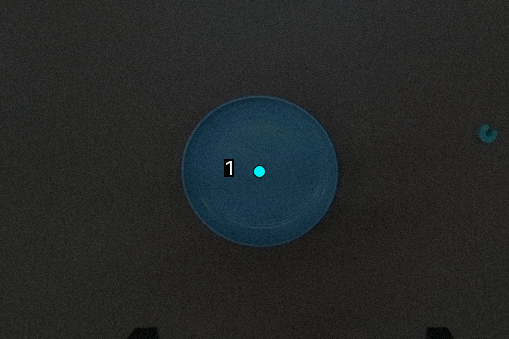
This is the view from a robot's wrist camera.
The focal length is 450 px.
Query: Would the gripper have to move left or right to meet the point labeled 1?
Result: Should be left.
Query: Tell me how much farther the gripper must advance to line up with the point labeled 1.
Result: Approximately 43.7 centimeters.
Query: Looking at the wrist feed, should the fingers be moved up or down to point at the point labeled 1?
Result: Up in the wrist-cam view.
